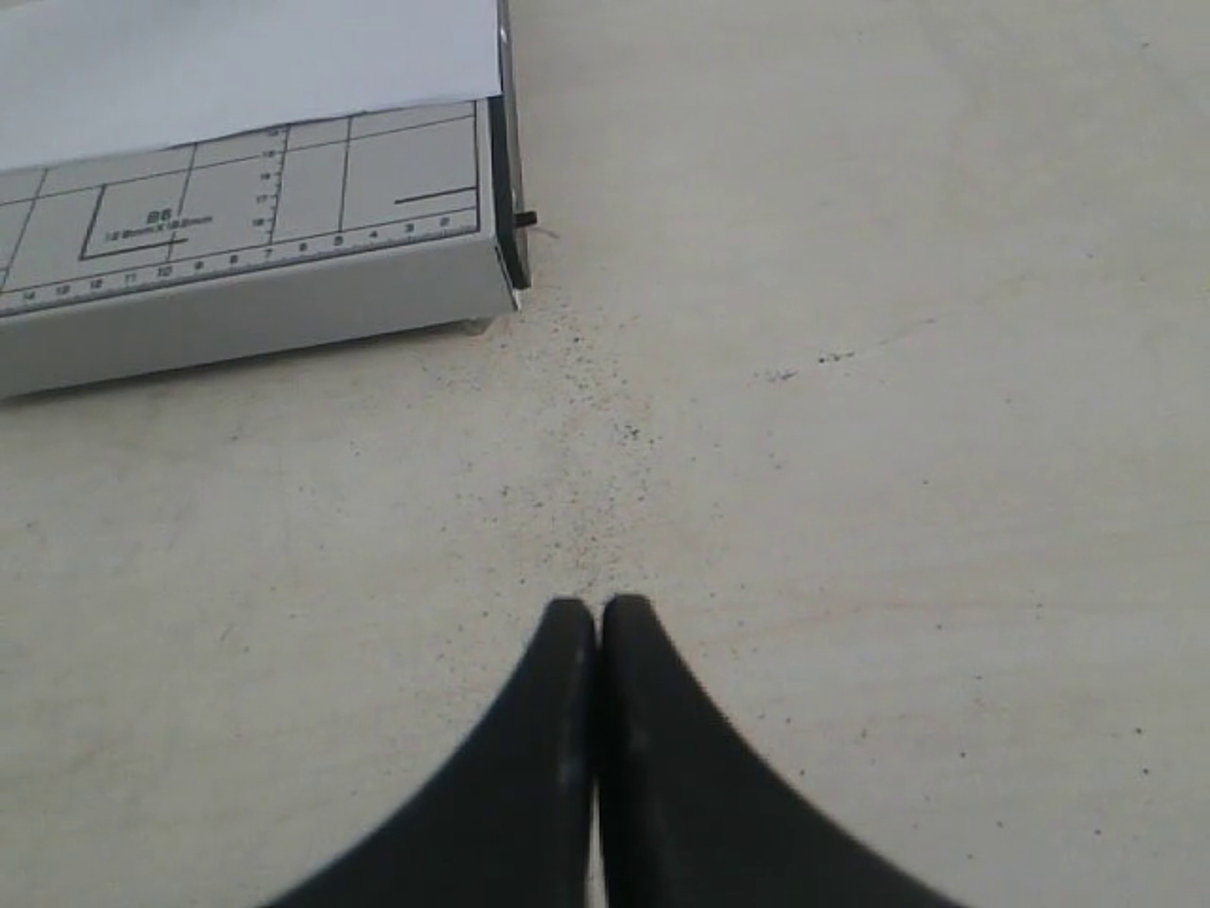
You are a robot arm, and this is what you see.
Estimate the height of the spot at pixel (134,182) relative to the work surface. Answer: approx. 1.5 in
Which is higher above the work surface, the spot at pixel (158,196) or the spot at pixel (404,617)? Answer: the spot at pixel (158,196)
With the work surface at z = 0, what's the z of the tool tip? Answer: approx. 3.6 in
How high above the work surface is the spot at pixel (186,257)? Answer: approx. 1.5 in
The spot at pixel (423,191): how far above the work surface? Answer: approx. 1.5 in
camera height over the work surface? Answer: approx. 8.2 in
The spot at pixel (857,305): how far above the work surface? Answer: approx. 0.0 in
